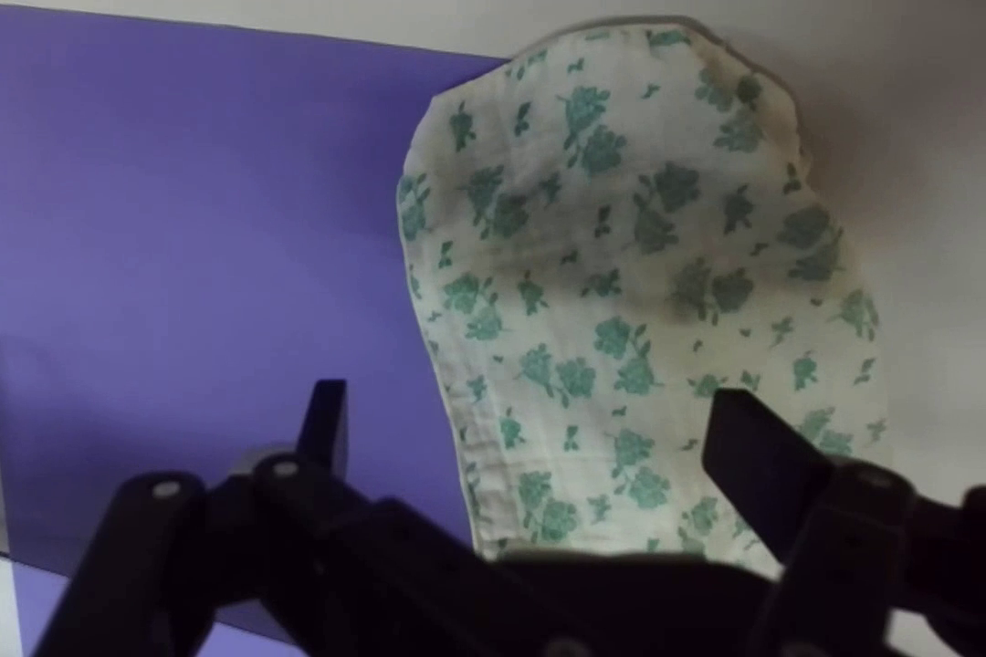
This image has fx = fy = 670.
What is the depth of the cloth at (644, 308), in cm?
21.4
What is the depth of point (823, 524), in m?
0.095
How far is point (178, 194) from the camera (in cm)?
23.6
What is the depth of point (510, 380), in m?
0.239
